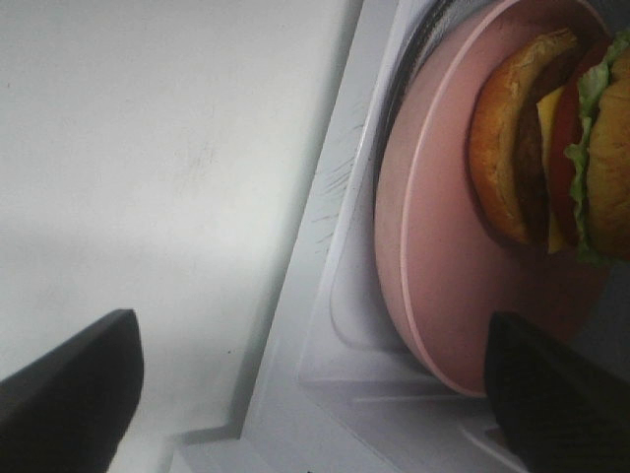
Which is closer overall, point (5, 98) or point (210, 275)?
point (5, 98)

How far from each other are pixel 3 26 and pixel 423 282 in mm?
207

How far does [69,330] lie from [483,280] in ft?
0.69

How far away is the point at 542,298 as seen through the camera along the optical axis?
0.995ft

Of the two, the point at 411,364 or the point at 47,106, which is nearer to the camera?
the point at 47,106

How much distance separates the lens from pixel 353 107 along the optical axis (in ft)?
0.74

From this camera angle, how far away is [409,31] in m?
0.22

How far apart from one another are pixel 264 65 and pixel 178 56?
0.139 ft

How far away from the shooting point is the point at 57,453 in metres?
0.08

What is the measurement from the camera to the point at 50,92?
19.0cm

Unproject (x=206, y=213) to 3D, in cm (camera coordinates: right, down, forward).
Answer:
(-5.2, -0.2, 23.5)

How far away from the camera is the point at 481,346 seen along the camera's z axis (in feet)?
0.91

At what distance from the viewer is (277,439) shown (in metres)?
0.19

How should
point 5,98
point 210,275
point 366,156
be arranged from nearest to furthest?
point 5,98 → point 366,156 → point 210,275

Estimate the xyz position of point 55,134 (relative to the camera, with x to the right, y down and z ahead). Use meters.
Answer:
(-0.101, -0.032, 0.193)

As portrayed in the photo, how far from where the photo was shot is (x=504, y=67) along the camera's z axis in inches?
9.23

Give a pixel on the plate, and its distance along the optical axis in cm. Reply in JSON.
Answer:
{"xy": [443, 256], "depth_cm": 25.4}

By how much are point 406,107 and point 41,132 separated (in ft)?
0.47
